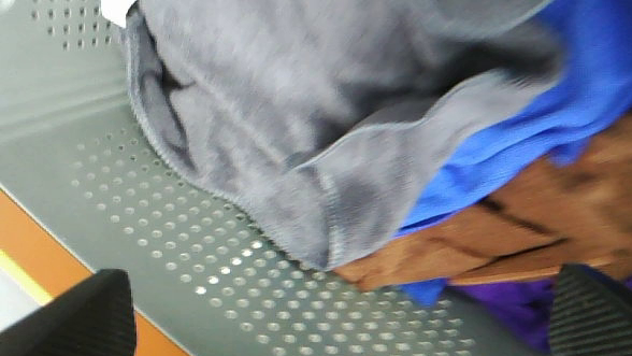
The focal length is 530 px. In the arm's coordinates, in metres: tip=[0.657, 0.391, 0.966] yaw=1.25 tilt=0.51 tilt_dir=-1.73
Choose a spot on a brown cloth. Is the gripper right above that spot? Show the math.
Brown cloth: pixel (559, 211)
Spot straight below the gripper: (496, 115)
Error right in the image ≈ 0.034 m
Error up in the image ≈ -0.042 m
Image right, in the arm's axes = (cos(yaw), sin(yaw)) = (cos(1.25), sin(1.25)) = (0.315, 0.949)
Image up, in the arm's axes = (-sin(yaw), cos(yaw)) = (-0.949, 0.315)
Move = error right * image right + error up * image up = 0.034 * (0.315, 0.949) + (-0.042) * (-0.949, 0.315) = (0.051, 0.019) m
Target = tip + move = (0.657, 0.391) + (0.051, 0.019) = (0.708, 0.410) m
Distance to move = sqrt(0.051^2 + 0.019^2) = 0.054 m
Lined up (within 0.02 m)? 0.054 >= 0.02, so no
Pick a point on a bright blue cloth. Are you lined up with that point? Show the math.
Bright blue cloth: pixel (580, 60)
Spot straight below the gripper: (496, 115)
Error right in the image ≈ 0.028 m
Error up in the image ≈ 0.026 m
Image right, in the arm's axes = (cos(yaw), sin(yaw)) = (cos(1.25), sin(1.25)) = (0.315, 0.949)
Image up, in the arm's axes = (-sin(yaw), cos(yaw)) = (-0.949, 0.315)
Move = error right * image right + error up * image up = 0.028 * (0.315, 0.949) + 0.026 * (-0.949, 0.315) = (-0.016, 0.035) m
Target = tip + move = (0.657, 0.391) + (-0.016, 0.035) = (0.641, 0.426) m
Distance to move = sqrt((-0.016)^2 + 0.035^2) = 0.038 m
Lined up (within 0.02 m)? 0.038 >= 0.02, so no
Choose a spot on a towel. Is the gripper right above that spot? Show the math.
Towel: pixel (324, 72)
Spot straight below the gripper: (496, 115)
Error right in the image ≈ -0.084 m
Error up in the image ≈ 0.009 m
Image right, in the arm's axes = (cos(yaw), sin(yaw)) = (cos(1.25), sin(1.25)) = (0.315, 0.949)
Image up, in the arm's axes = (-sin(yaw), cos(yaw)) = (-0.949, 0.315)
Move = error right * image right + error up * image up = -0.084 * (0.315, 0.949) + 0.009 * (-0.949, 0.315) = (-0.035, -0.077) m
Target = tip + move = (0.657, 0.391) + (-0.035, -0.077) = (0.622, 0.314) m
Distance to move = sqrt((-0.035)^2 + (-0.077)^2) = 0.085 m
Lined up (within 0.02 m)? 0.085 >= 0.02, so no
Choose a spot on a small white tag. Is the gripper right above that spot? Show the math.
Small white tag: pixel (121, 1)
Spot straight below the gripper: (496, 115)
Error right in the image ≈ -0.213 m
Error up in the image ≈ 0.032 m
Image right, in the arm's axes = (cos(yaw), sin(yaw)) = (cos(1.25), sin(1.25)) = (0.315, 0.949)
Image up, in the arm's axes = (-sin(yaw), cos(yaw)) = (-0.949, 0.315)
Move = error right * image right + error up * image up = -0.213 * (0.315, 0.949) + 0.032 * (-0.949, 0.315) = (-0.097, -0.192) m
Target = tip + move = (0.657, 0.391) + (-0.097, -0.192) = (0.560, 0.199) m
Distance to move = sqrt((-0.097)^2 + (-0.192)^2) = 0.215 m
Lined up (within 0.02 m)? 0.215 >= 0.02, so no
